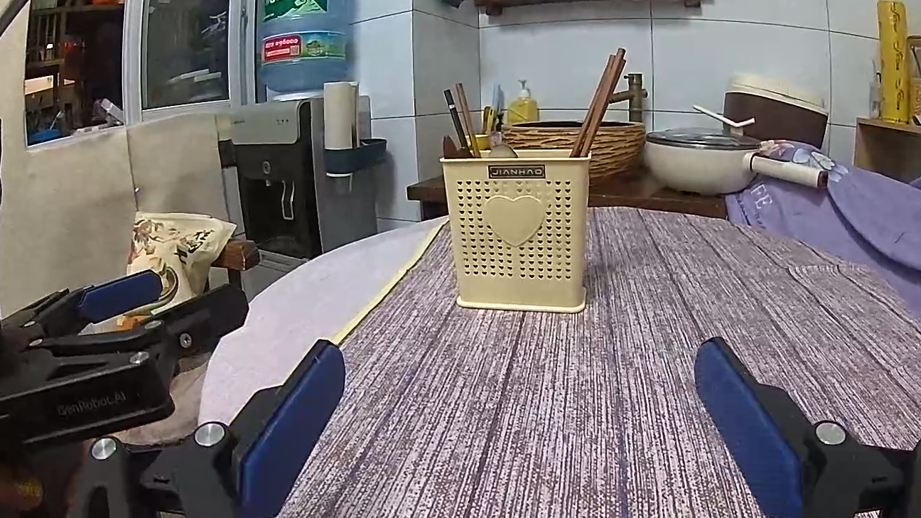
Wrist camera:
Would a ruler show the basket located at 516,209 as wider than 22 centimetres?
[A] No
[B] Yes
A

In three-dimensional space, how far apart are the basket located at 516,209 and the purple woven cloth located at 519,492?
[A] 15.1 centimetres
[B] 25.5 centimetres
B

